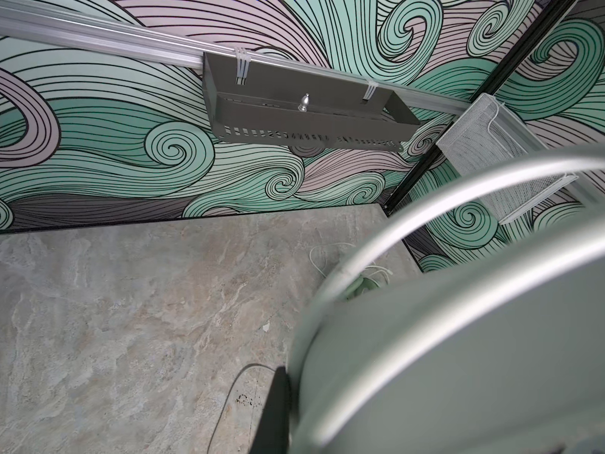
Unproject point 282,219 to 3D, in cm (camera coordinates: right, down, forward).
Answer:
(-6.4, -2.1, 78.6)

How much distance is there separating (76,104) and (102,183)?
6.55 inches

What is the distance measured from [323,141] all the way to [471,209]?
58.9 centimetres

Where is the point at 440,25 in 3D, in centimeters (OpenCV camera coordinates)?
(28.3, -38.7, 54.6)

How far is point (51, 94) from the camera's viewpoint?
0.391 metres

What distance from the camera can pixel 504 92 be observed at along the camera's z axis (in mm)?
700

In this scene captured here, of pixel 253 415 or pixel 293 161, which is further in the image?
pixel 293 161

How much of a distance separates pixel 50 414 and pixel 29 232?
37.1 cm

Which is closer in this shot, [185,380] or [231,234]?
[185,380]

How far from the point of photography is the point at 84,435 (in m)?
0.383

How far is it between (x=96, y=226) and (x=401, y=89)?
78.4cm

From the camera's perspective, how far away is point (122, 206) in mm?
593

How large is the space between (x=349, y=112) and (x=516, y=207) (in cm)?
44.0

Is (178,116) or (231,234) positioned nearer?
(178,116)

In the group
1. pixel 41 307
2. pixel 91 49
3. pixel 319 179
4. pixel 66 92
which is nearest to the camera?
pixel 91 49

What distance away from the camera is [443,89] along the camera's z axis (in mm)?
683

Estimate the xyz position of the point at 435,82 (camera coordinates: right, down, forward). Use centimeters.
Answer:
(32.9, -33.5, 65.6)

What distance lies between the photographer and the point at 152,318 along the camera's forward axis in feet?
1.669

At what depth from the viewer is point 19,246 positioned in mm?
500

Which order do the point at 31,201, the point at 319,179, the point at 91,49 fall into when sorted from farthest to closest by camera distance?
the point at 319,179 > the point at 31,201 > the point at 91,49

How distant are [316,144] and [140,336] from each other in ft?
1.577

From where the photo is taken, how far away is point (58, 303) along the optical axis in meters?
0.468

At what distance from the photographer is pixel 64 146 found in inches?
17.83
